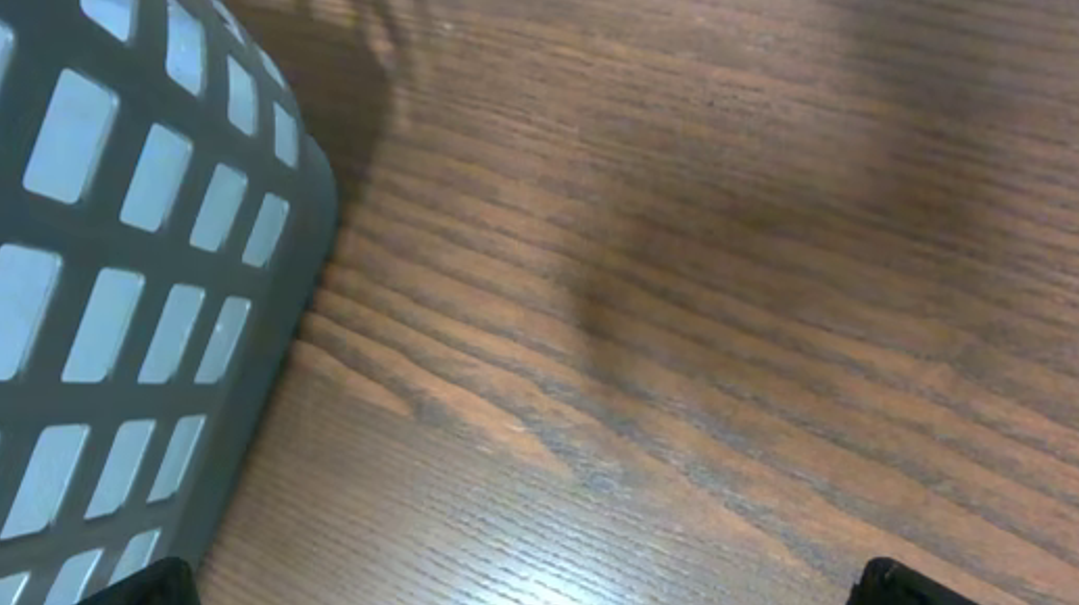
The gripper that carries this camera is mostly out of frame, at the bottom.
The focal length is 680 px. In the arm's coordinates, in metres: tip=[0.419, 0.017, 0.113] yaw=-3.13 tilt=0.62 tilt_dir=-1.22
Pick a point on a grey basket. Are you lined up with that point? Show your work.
Grey basket: pixel (92, 199)
Where the gripper would land if lowered straight down: (599, 515)
Offset right in the image: about -0.080 m
Offset up in the image: about 0.066 m
Image right, in the arm's axes = (cos(yaw), sin(yaw)) = (cos(-3.13), sin(-3.13)) = (-1.000, -0.012)
Image up, in the arm's axes = (-sin(yaw), cos(yaw)) = (0.012, -1.000)
Move = offset right * image right + offset up * image up = -0.080 * (-1.000, -0.012) + 0.066 * (0.012, -1.000) = (0.081, -0.065) m
Goal = tip + move = (0.419, 0.017) + (0.081, -0.065) = (0.500, -0.048) m
Length of the move = sqrt(0.081^2 + (-0.065)^2) = 0.104 m
Lined up (within 0.02 m)? 0.104 >= 0.02, so no
